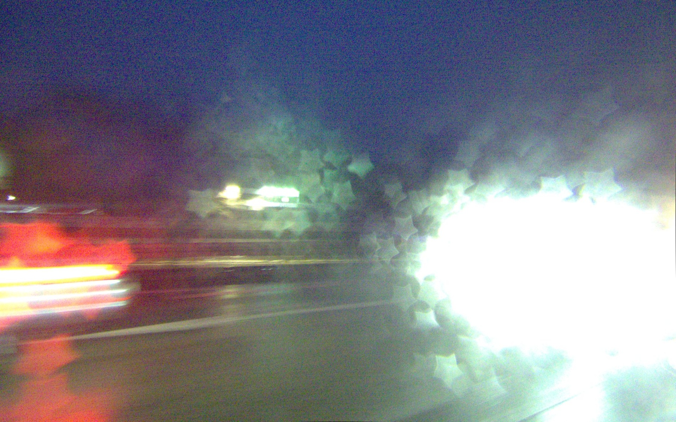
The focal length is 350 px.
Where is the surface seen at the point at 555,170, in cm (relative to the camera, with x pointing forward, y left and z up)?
(542, -335, 65)

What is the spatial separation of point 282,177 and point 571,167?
20.1m

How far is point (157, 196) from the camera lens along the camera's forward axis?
2267cm

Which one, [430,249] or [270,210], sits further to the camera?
[270,210]

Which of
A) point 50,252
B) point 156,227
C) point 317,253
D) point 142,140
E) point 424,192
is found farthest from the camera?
point 156,227

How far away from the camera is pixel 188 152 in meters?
24.0

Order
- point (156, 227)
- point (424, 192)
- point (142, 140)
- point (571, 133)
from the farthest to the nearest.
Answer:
point (156, 227), point (424, 192), point (571, 133), point (142, 140)

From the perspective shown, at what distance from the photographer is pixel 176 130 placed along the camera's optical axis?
22497 mm

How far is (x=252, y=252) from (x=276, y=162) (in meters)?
19.1

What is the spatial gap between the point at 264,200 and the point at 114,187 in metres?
10.4

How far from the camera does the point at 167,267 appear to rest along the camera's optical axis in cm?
809

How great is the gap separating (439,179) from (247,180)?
1944 cm

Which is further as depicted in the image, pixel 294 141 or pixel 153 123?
pixel 294 141

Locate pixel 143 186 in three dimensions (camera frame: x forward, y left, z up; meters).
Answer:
(21.66, 12.30, 1.64)

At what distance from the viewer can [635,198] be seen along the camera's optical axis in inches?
2273

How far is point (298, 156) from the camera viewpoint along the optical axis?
26.3m

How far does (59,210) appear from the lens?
3921 centimetres

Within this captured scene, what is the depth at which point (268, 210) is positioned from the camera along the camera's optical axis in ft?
86.5

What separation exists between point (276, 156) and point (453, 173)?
1788 centimetres

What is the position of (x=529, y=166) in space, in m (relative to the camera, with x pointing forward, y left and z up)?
(5.70, -3.10, 0.75)

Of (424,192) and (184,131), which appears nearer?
(184,131)

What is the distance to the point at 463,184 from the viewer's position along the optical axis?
34222 millimetres

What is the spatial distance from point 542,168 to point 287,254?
5.75m
